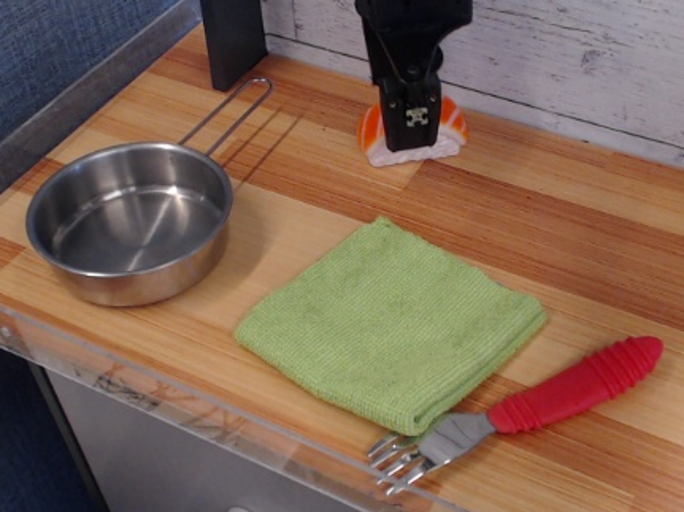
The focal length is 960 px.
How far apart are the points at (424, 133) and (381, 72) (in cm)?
6.0
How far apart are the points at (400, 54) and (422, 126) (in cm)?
5.1
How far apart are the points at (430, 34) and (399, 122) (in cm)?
4.6
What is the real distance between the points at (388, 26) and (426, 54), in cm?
2.5
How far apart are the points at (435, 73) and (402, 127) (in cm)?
3.8
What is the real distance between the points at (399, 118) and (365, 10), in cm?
6.9
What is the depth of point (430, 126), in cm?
49.4
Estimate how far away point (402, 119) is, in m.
0.47
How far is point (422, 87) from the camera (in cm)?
45.9
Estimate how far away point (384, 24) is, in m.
0.46
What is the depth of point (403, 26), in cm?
46.2
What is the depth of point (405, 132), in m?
0.49
